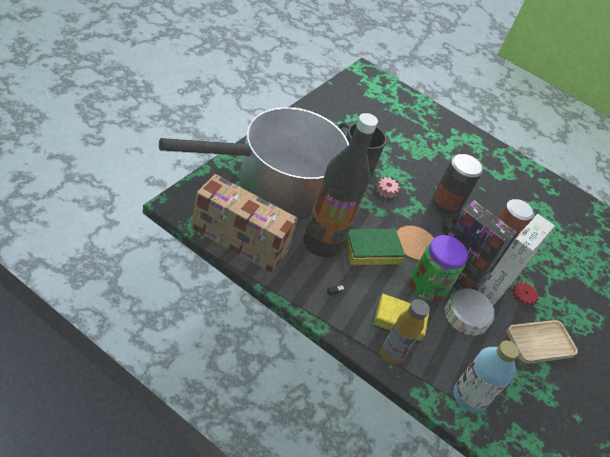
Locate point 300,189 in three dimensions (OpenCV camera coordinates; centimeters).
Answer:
(-0.8, -7.1, 123.8)

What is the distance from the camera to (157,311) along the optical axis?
72.65 inches

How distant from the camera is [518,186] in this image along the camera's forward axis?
153.1cm

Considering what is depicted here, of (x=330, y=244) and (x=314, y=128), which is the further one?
(x=314, y=128)

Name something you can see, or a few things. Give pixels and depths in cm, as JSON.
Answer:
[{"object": "can", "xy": [457, 184], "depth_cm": 134.3}, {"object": "box", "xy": [243, 222], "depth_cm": 115.3}]

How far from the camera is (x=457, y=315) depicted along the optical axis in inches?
46.85

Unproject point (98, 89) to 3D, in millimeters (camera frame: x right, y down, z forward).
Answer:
(-733, -492, 2400)

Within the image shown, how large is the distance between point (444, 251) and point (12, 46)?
1957 millimetres

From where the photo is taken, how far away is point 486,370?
1032 millimetres

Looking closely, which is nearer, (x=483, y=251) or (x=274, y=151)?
(x=483, y=251)

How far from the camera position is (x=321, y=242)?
122.6 centimetres

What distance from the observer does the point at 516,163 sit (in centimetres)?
158.7

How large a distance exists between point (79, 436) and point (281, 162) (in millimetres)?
664

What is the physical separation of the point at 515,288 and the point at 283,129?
0.554 meters

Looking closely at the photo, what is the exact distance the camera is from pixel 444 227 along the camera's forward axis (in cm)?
137.0

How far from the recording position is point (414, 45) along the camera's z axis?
309.0cm

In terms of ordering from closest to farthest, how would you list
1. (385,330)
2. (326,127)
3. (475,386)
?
1. (475,386)
2. (385,330)
3. (326,127)

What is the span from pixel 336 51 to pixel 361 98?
53.65 inches
